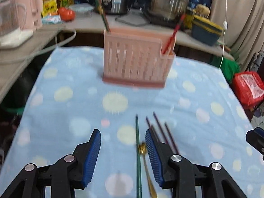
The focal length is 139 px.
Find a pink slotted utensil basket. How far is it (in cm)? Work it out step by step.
Pixel: (135, 59)
Edge pixels: (103, 56), (171, 66)
Apparent size = √((171 - 103)² + (66 - 56)²) = 69 px
Physical size ≈ 18.0 cm
Depth = focal length × physical size / apparent size = 139 × 18.0 / 69 = 36.3 cm
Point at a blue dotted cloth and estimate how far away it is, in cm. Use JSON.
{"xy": [77, 112], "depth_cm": 31.0}
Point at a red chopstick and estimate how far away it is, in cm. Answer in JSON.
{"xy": [174, 34], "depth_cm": 33.4}
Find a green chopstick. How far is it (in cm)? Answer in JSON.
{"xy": [138, 166], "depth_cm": 23.6}
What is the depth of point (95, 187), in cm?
19.8
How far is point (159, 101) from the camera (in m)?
0.359
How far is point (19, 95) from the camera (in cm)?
48.2
